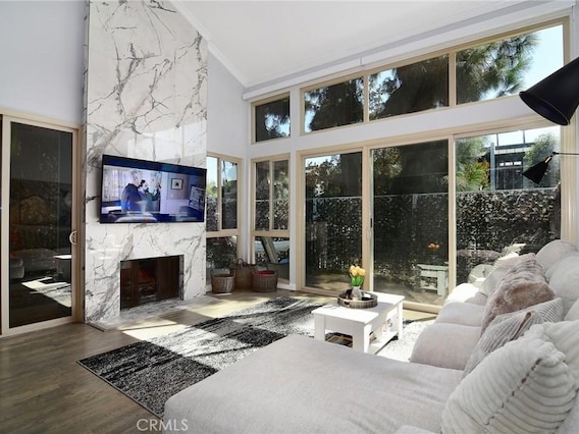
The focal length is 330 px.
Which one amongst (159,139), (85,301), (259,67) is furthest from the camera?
(259,67)

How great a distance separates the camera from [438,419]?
115 centimetres

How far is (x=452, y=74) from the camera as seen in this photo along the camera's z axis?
397 centimetres

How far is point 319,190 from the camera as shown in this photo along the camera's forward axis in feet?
17.1

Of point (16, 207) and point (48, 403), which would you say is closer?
point (48, 403)

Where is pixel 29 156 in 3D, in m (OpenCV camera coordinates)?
(-2.72, -0.63, 3.56)

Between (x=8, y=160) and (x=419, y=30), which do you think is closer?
(x=8, y=160)

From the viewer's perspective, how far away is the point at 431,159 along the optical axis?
4.12 metres

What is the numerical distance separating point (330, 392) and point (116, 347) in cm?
252

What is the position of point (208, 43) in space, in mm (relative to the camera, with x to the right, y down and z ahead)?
(-1267, -2732, 5247)

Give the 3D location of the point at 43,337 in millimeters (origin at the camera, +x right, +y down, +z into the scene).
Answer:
(-2411, 1187, 3333)

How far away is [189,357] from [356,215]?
9.64 feet

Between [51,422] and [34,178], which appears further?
[34,178]

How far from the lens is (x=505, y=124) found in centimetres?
360

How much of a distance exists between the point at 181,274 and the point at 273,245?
163cm

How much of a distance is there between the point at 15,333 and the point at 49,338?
41 centimetres

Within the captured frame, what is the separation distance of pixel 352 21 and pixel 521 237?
328 centimetres

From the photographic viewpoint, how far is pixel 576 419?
70 centimetres

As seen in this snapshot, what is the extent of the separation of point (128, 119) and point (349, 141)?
2.93m

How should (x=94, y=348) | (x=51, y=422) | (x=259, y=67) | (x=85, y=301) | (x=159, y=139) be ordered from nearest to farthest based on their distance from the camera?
(x=51, y=422), (x=94, y=348), (x=85, y=301), (x=159, y=139), (x=259, y=67)

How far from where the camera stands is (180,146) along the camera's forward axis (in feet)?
15.5

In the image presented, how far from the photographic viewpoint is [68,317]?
3816mm

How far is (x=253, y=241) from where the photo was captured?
19.5ft
